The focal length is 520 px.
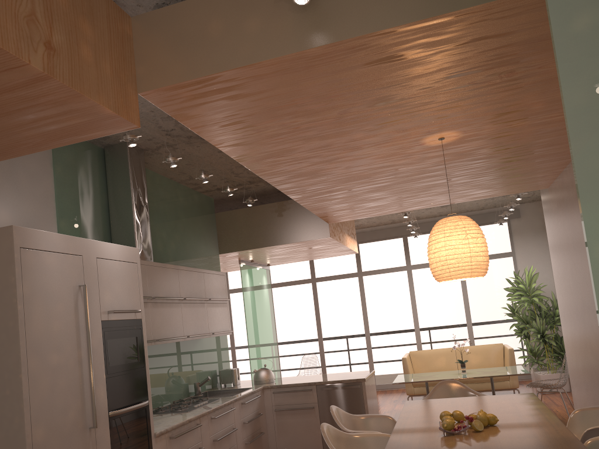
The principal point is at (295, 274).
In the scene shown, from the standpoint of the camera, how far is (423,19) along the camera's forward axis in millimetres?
2167

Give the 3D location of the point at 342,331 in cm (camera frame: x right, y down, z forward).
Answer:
(99, 120, 1095)

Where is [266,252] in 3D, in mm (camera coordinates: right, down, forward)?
(-419, -311, 7380)

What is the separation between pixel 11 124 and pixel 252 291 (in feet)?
19.5

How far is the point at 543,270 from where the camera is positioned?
992 centimetres

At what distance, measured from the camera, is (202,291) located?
556cm

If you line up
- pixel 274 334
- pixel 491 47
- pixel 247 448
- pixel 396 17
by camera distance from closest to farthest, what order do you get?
pixel 396 17 < pixel 491 47 < pixel 247 448 < pixel 274 334

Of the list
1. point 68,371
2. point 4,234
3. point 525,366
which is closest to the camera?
point 4,234

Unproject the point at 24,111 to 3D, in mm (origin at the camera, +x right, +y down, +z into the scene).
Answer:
(-1167, -702, 2225)

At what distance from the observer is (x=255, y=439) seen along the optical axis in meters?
5.46

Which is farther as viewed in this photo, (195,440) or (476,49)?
(195,440)

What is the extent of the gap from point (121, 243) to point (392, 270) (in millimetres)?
7036

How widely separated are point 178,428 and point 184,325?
1219 millimetres

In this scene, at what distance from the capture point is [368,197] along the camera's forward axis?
5388mm

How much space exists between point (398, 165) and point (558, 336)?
19.4 ft

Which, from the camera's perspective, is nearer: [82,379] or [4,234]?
[4,234]

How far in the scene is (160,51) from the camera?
8.27 feet

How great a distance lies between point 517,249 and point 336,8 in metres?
8.86

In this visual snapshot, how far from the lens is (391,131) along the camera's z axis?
3469 mm

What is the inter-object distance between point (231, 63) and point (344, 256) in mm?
8746

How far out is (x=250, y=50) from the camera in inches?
93.8

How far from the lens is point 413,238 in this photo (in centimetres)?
1065

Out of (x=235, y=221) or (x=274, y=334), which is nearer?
(x=235, y=221)
